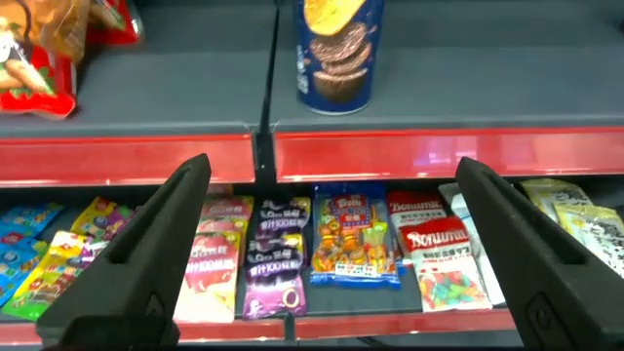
**I want to know how far point (456, 272) is from point (345, 196).
[1] 71.5 cm [2] 42.7 cm [3] 25.5 cm [4] 15.2 cm**
[3]

**which is nearer, point (456, 272) or point (123, 14)
[1] point (456, 272) [2] point (123, 14)**
[2]

**Find the depth of point (537, 163).
[1] 17.5 cm [2] 11.5 cm [3] 26.4 cm [4] 39.9 cm**
[3]

**Estimate the distance from the camera to point (345, 196).
[1] 33.8 cm [2] 48.0 cm [3] 96.7 cm [4] 68.1 cm**
[4]

**Please tell me the depth of point (300, 68) as seen from the camera.
[1] 25.3 cm [2] 13.1 cm**
[1]

**Is it the case that point (429, 317) lies farther from the camera than point (573, 72)?
[1] Yes [2] No**
[1]

